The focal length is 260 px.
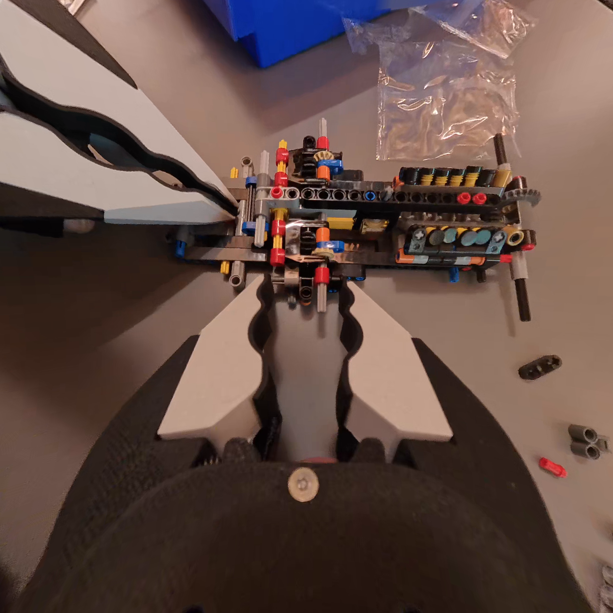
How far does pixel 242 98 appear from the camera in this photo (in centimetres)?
19.3

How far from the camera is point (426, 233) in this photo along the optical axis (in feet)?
0.424

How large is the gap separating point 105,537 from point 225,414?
0.093ft

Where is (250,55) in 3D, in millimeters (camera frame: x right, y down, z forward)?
(-43, -193, 198)

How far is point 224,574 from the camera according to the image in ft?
0.129

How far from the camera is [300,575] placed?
0.128ft

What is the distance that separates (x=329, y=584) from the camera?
38mm

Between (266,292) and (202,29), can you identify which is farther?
(202,29)

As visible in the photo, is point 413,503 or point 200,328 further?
point 200,328

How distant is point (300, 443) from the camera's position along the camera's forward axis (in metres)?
0.136

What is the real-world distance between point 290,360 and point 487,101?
234 mm

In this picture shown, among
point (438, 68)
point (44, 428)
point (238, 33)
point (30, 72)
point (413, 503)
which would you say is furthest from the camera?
point (438, 68)

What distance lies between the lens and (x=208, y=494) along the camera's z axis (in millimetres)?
48

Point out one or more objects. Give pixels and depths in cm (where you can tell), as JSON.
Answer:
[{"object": "blue bin", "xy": [291, 30], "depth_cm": 18.4}, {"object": "clear plastic bag", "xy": [444, 109]}, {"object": "grey double connector", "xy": [585, 444], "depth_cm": 13.0}, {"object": "black short beam", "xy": [540, 366], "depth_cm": 14.3}, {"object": "red pin", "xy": [552, 467], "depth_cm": 12.9}]

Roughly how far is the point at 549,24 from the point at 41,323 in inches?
17.19

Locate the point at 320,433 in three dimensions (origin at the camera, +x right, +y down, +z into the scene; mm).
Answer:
(8, 68, 138)

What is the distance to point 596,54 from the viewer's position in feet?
0.675

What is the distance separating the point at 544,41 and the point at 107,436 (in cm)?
37.5
